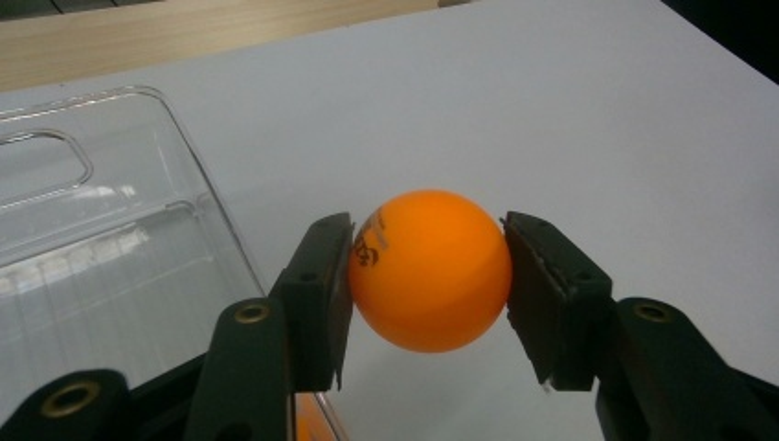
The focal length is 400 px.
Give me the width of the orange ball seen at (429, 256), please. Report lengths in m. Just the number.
0.032
